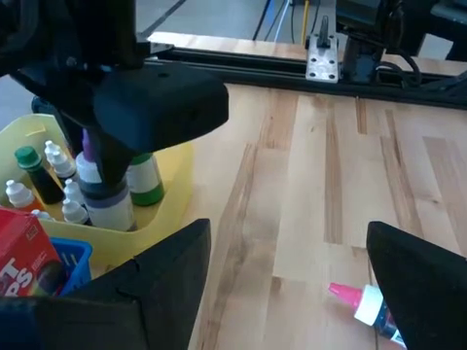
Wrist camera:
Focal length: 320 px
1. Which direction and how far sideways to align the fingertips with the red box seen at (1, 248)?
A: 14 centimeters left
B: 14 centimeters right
A
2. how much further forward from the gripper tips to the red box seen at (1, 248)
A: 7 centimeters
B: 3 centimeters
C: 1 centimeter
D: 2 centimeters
B
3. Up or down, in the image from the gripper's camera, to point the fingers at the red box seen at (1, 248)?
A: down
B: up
A
